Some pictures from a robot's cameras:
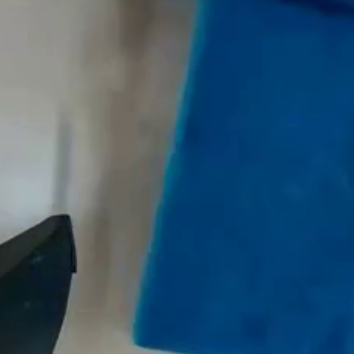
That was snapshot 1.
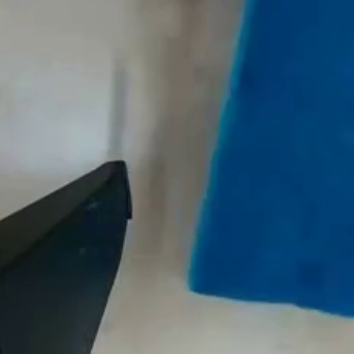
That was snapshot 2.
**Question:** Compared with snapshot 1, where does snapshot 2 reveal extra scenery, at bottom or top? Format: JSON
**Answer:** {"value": "bottom"}

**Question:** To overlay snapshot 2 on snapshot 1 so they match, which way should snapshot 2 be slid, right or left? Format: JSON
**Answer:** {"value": "left"}

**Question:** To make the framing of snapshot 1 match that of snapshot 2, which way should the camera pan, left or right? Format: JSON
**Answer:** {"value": "left"}

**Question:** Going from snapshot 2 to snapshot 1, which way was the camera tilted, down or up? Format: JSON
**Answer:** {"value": "up"}

